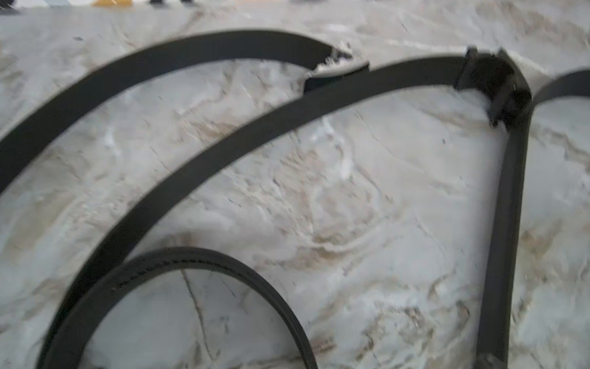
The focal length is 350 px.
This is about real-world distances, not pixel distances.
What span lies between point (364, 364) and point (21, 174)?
1.013 feet

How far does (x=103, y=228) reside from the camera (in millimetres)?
268

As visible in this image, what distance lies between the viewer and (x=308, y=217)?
0.28 meters

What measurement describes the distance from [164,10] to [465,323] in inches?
16.77

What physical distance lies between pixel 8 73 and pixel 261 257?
1.078 feet

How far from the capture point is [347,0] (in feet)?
1.44

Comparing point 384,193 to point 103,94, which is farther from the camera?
point 103,94

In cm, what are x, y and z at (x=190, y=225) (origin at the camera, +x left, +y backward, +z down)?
(8.3, -27.2, 3.1)

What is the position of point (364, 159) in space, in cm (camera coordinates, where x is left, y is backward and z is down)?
(-6.1, -31.2, -2.1)

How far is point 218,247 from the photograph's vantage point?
0.26 metres

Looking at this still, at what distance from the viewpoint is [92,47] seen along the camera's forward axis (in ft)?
1.23

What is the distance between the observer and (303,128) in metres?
0.33

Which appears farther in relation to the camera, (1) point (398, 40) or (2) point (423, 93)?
(1) point (398, 40)

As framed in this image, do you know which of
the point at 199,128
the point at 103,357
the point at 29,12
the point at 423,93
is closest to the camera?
the point at 103,357

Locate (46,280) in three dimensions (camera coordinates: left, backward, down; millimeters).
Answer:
(180, -245, 65)

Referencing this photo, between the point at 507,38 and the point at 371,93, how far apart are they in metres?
0.20

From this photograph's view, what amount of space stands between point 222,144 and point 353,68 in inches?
5.32

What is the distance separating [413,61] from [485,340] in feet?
0.75

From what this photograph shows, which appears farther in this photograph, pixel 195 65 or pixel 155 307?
pixel 195 65

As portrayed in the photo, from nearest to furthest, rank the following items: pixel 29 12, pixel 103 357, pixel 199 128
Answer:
pixel 103 357, pixel 199 128, pixel 29 12

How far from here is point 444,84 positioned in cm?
35.8

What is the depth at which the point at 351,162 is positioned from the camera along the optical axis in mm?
309

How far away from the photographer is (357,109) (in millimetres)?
344
